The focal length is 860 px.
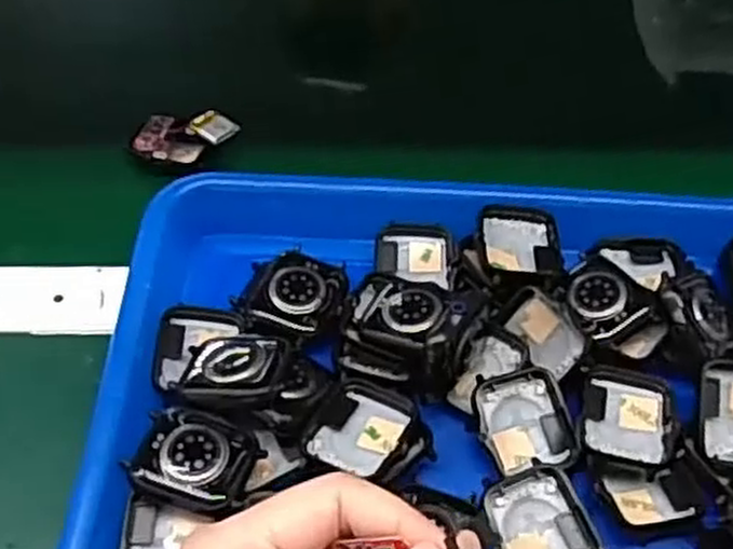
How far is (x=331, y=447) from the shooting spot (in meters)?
0.330

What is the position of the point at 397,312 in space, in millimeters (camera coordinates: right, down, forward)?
(13, 16, 355)

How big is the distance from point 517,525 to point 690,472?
0.072m

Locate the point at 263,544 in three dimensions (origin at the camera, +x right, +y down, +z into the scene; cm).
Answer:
(-2.7, 7.1, 22.7)

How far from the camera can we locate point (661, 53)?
2.822ft

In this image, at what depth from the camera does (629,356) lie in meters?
0.357

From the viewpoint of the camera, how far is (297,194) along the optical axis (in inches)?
16.74

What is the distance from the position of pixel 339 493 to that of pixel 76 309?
0.216 metres

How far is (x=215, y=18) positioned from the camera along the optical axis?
3.504 feet

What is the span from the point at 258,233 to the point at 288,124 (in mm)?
765

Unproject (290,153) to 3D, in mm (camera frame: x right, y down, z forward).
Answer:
(-102, -164, 1168)

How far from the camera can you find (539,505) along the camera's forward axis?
327mm

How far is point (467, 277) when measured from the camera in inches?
15.18

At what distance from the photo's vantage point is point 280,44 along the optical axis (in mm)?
1126

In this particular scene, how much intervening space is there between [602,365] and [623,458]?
1.60 inches

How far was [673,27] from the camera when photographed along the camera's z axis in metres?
0.827

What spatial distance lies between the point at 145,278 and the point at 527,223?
0.174 meters
